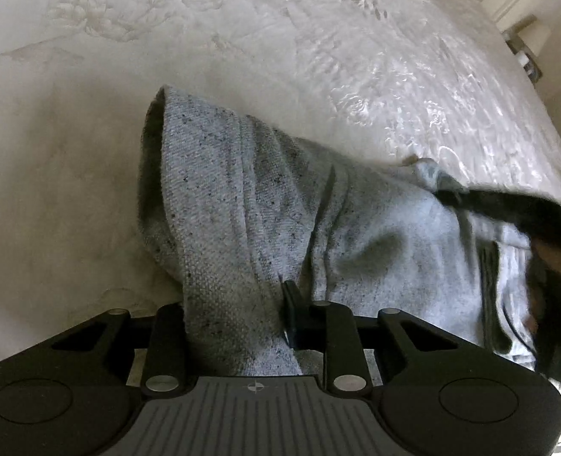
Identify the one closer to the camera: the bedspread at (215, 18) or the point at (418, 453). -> The point at (418, 453)
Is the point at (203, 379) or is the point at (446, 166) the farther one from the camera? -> The point at (446, 166)
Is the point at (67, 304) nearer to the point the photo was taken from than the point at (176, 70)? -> Yes
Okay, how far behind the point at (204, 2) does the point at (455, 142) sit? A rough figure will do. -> 13 cm
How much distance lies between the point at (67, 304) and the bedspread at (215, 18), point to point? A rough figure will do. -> 27 cm
